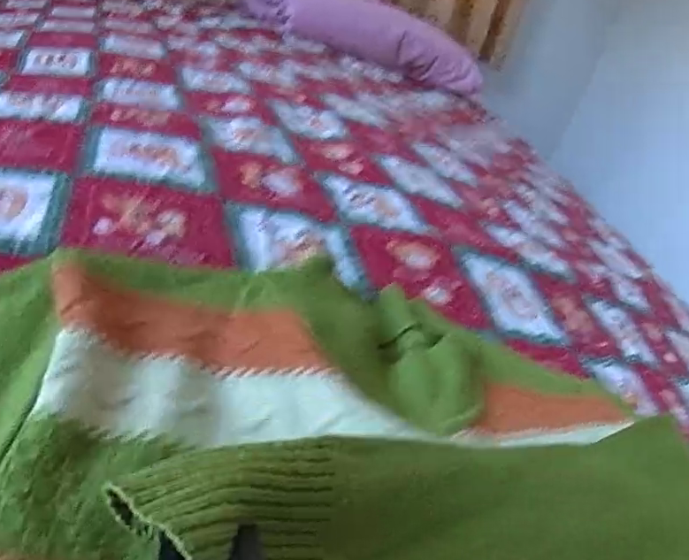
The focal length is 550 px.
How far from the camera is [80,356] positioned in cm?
17.3

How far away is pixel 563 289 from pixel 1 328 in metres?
0.474

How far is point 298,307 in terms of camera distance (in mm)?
253

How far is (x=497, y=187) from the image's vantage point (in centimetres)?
70.7

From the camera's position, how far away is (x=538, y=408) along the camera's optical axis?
11.66 inches

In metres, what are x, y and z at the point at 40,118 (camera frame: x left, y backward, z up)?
(0.220, -0.358, 0.136)

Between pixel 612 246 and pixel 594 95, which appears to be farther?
pixel 594 95

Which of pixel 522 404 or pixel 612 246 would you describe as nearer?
pixel 522 404

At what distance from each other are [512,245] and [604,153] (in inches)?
69.63

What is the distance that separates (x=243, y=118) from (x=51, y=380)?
405 mm

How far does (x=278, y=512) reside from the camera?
0.119m

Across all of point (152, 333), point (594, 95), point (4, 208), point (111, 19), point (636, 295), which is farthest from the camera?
point (594, 95)

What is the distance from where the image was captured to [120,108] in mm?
427

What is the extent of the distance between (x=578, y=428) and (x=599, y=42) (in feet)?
7.277

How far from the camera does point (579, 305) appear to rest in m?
0.491

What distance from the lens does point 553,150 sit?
85.93 inches

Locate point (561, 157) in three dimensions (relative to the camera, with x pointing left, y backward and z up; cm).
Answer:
(-94.0, -216.1, 55.0)

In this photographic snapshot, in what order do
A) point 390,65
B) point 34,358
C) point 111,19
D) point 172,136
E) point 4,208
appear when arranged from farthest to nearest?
point 390,65
point 111,19
point 172,136
point 4,208
point 34,358

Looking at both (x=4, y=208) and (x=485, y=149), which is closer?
(x=4, y=208)

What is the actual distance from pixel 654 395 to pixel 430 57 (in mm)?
1010

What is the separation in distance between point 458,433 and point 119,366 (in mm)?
155

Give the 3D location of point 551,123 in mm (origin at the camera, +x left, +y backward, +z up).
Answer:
(-887, -2106, 680)

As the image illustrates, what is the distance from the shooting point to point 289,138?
1.672 feet
